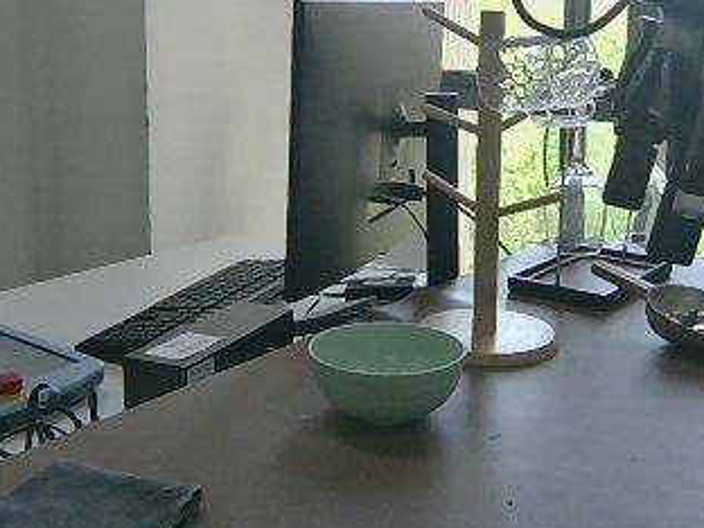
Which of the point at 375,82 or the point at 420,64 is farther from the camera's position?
the point at 420,64

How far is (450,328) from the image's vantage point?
1096 millimetres

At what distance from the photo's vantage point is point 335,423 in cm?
88.8

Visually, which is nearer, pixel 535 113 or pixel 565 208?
pixel 535 113

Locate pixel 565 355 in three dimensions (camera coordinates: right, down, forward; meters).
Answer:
(0.212, 0.091, 1.045)

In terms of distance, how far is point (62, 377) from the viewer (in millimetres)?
1205

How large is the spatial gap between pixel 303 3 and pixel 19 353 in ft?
1.812

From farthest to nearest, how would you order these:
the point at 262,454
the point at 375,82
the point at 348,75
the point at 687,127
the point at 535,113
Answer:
the point at 375,82 → the point at 348,75 → the point at 535,113 → the point at 262,454 → the point at 687,127

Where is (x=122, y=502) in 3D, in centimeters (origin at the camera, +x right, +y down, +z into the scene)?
(-15.4, 16.0, 74.1)

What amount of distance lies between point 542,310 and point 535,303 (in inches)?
1.18

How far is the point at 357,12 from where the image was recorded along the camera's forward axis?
1166 millimetres

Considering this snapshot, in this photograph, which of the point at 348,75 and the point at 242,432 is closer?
the point at 242,432

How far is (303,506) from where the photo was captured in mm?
751

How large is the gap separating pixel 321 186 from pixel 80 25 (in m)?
1.669

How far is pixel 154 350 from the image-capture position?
1176 mm

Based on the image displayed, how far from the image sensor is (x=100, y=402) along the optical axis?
47.54 inches

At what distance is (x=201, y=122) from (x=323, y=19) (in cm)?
169.5

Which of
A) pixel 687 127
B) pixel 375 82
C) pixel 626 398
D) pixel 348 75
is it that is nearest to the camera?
pixel 687 127

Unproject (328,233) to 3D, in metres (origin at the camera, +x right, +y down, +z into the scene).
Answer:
(-0.026, -0.034, 1.173)

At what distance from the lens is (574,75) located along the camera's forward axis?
981mm

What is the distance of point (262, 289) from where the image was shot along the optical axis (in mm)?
1548

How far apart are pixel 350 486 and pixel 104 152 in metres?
2.026

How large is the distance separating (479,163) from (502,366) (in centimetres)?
20.0
